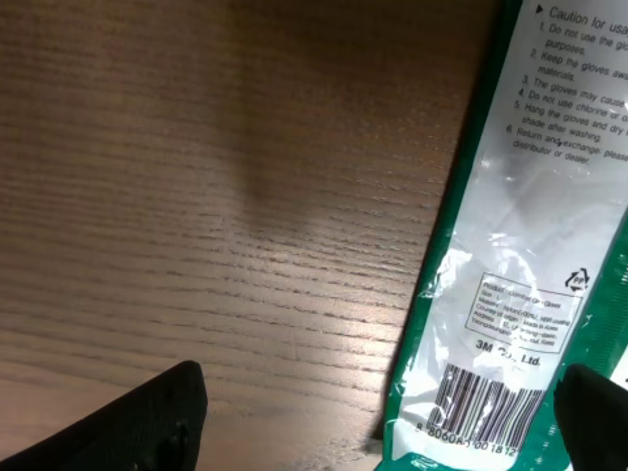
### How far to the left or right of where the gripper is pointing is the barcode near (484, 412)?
Right: 39 mm

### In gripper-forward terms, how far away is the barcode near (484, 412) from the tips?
38 mm

